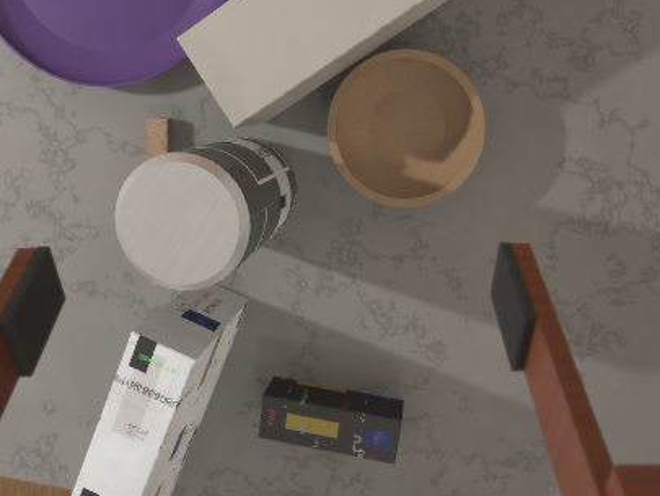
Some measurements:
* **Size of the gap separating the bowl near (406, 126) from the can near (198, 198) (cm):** 3
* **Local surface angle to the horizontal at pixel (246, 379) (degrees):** 0
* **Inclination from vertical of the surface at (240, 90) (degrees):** 90
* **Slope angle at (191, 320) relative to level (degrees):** 90
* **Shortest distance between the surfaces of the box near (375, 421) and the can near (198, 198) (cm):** 9
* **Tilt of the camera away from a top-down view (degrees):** 15
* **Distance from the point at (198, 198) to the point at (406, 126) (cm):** 15
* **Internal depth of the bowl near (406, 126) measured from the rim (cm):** 2
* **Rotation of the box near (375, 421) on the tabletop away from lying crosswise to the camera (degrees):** 8
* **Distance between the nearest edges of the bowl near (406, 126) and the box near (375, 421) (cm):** 13
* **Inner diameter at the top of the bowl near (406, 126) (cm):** 8
